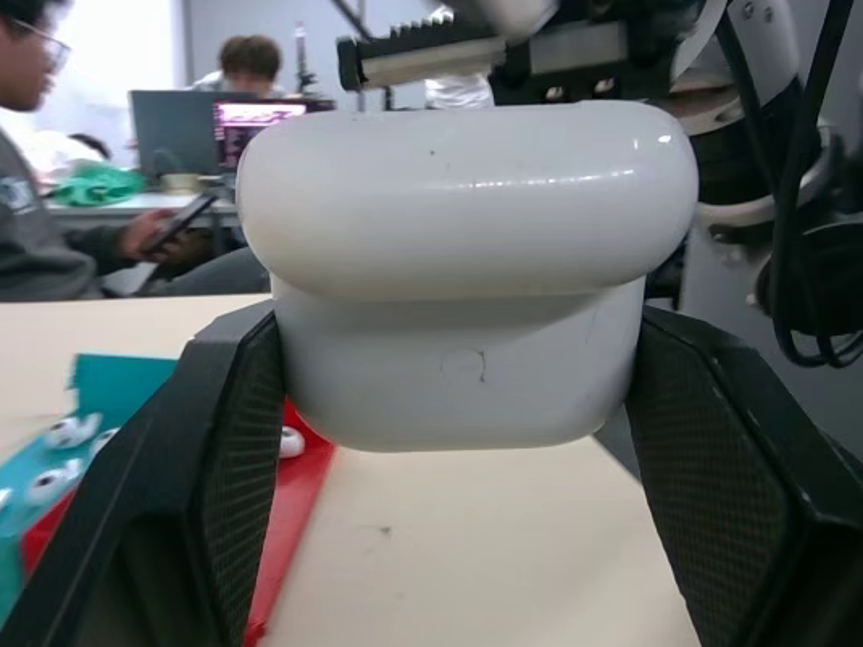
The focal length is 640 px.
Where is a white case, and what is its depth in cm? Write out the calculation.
Location: (470, 279)
Endpoints: (272, 286), (650, 271)
Size in the image = √((650 − 272)² + (286 − 271)²) = 378 px
True size ≈ 4.9 cm
Depth = focal length × true size ÷ size in the image = 640 × 4.9 ÷ 378 = 8.3 cm
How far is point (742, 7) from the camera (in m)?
0.23
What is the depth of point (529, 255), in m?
0.07
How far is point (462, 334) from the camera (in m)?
0.08
